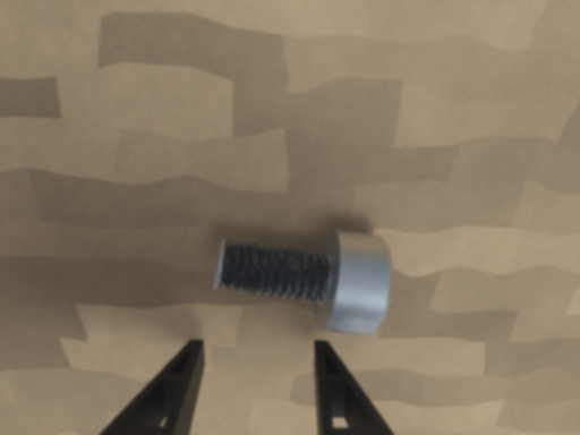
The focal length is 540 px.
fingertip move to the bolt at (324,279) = Right by 0.8 inches; up by 1.3 inches; back by 0.5 inches
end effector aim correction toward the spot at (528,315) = Right by 3.8 inches; up by 0.2 inches
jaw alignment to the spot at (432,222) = Right by 2.2 inches; up by 1.7 inches
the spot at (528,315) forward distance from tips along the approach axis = 0.7 inches
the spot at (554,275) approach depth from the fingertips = 0.6 inches
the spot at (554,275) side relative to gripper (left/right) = Right
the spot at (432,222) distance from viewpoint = 6.8 inches
